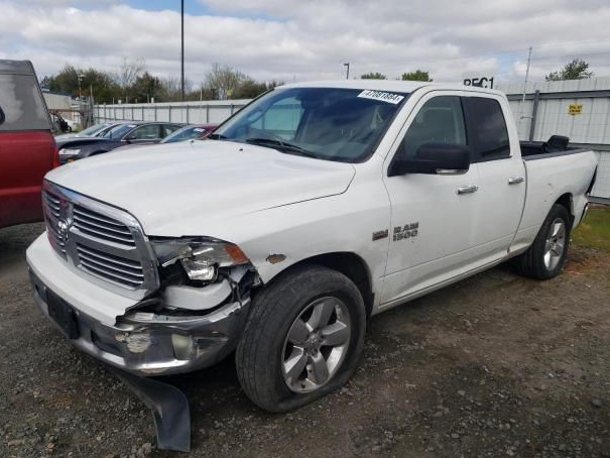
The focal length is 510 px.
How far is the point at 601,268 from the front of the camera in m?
6.04

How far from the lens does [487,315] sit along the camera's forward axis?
177 inches

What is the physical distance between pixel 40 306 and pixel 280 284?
154 centimetres

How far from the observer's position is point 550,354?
12.5 feet

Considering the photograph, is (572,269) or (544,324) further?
(572,269)

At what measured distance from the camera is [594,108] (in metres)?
10.1

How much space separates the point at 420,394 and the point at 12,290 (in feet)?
12.4

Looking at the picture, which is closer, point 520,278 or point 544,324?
point 544,324

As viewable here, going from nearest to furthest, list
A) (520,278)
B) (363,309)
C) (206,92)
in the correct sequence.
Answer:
(363,309) < (520,278) < (206,92)

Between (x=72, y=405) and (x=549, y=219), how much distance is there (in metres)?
4.50

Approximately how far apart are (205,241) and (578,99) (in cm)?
1036

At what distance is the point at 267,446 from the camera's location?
2651 millimetres

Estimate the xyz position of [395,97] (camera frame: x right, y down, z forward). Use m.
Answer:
(0.62, -0.89, 3.48)

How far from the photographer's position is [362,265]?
3.15 meters

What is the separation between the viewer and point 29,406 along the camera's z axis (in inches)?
114

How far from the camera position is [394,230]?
3.19m

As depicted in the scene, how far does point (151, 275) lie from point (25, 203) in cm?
340

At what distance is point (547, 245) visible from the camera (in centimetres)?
528

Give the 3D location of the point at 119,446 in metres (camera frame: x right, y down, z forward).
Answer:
(-0.95, 1.11, 2.59)

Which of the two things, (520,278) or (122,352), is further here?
(520,278)

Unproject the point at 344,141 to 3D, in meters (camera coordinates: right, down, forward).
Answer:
(0.26, -0.57, 3.35)

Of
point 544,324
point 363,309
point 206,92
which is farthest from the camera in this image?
point 206,92

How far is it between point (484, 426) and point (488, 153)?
2.17 meters
